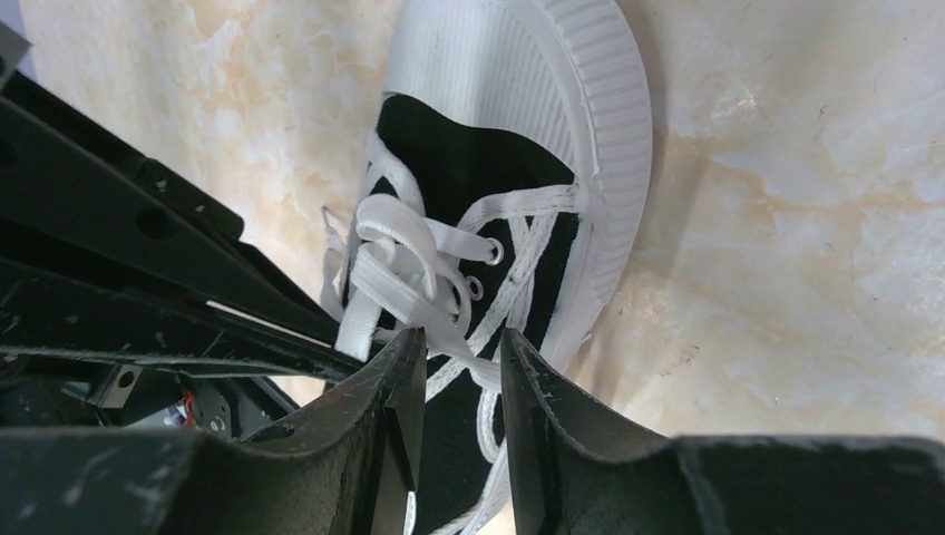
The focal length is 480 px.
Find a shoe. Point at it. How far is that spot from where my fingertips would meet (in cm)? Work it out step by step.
Where the fingertips would meet: at (459, 337), depth: about 14.9 cm
Shoe: at (509, 145), depth: about 13.9 cm
Forward = object depth - fingertip depth = 13.9 - 14.9 = -1.0 cm
Right of the fingertips: about 1.5 cm
Down from the fingertips: about -5.7 cm
Distance = sqrt(forward^2 + right^2 + down^2) = sqrt((-1.0)^2 + 1.5^2 + (-5.7)^2) = 6.0 cm
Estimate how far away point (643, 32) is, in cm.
14.5
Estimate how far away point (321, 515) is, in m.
0.055
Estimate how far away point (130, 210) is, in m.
0.115
